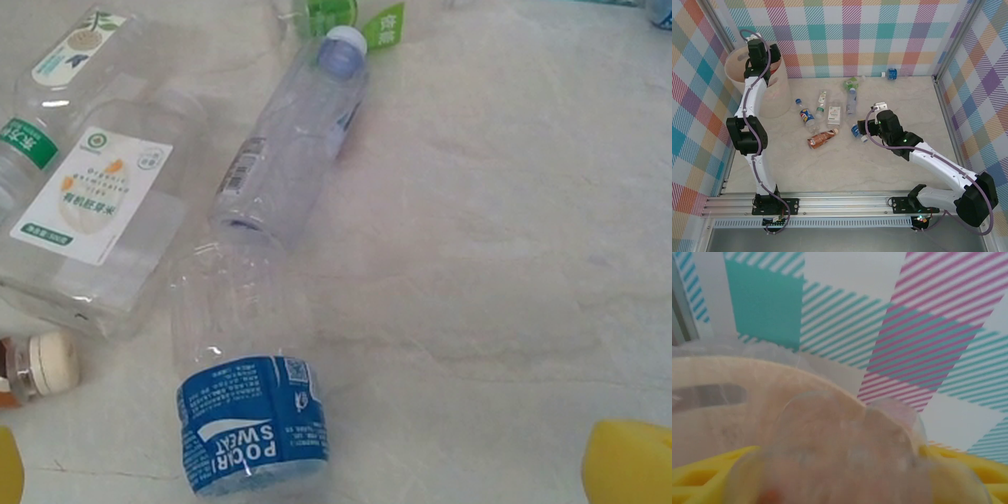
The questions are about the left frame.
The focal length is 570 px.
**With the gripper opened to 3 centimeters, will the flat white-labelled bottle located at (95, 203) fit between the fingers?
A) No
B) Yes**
A)

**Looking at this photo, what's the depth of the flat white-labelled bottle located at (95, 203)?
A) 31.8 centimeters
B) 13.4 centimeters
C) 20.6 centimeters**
A)

